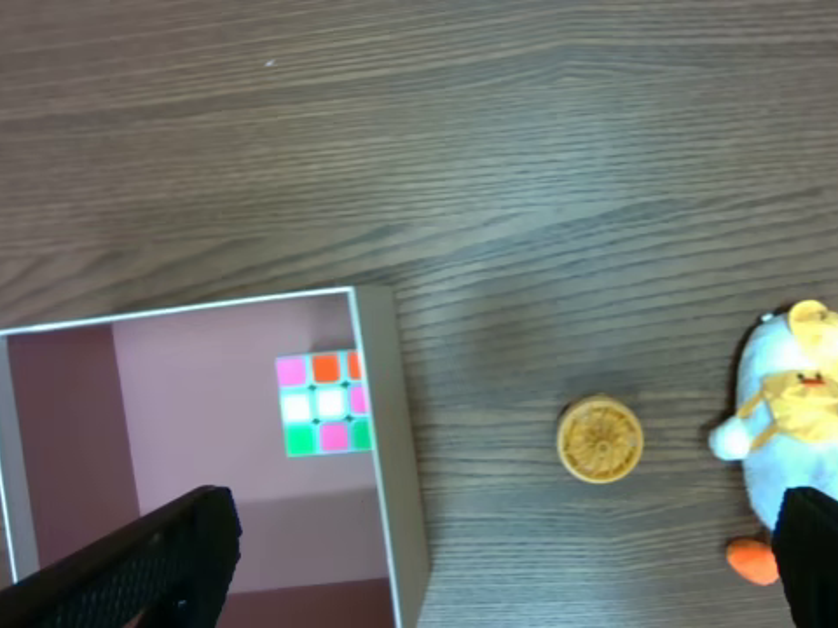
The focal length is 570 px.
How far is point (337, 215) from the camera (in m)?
0.36
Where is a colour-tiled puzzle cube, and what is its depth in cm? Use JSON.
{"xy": [320, 377], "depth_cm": 30.8}
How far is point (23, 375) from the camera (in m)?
0.29
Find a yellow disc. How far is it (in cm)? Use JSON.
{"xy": [599, 442], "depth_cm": 33.6}
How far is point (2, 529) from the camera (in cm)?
37.7
